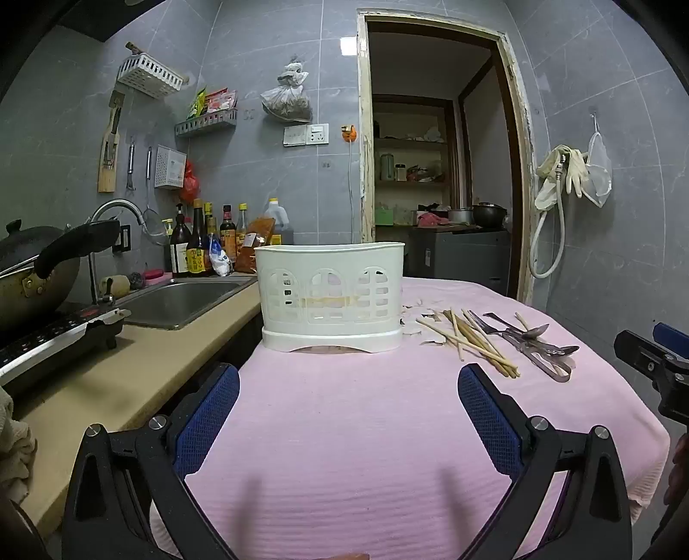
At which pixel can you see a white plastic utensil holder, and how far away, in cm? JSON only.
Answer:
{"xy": [331, 297], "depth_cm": 30.2}

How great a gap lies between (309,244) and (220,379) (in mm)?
911

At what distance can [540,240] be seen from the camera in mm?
895

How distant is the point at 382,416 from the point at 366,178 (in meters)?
0.89

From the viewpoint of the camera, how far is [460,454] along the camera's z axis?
14.7cm

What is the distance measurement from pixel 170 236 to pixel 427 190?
203.4 cm

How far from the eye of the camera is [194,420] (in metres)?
0.07

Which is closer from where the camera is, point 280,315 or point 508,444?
point 508,444

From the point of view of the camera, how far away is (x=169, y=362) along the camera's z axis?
26.4 centimetres

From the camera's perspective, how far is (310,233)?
3.160 ft

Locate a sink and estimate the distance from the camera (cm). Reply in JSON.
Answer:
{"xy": [181, 301], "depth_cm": 53.5}

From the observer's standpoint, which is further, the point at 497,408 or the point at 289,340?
the point at 289,340

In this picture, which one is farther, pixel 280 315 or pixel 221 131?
pixel 221 131

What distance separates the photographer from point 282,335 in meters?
0.32

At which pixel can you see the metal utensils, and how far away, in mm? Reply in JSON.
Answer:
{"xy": [533, 340], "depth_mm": 295}

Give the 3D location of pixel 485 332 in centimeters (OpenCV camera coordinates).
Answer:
(21.1, 6.3, 35.7)

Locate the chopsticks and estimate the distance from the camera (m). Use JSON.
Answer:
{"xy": [469, 338], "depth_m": 0.343}

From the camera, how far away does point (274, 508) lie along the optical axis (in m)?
0.11

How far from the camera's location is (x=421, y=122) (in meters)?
1.98

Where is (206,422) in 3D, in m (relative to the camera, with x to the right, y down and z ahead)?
(-0.049, 0.046, 0.075)

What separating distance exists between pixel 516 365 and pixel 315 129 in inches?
38.22

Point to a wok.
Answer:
[29, 275]
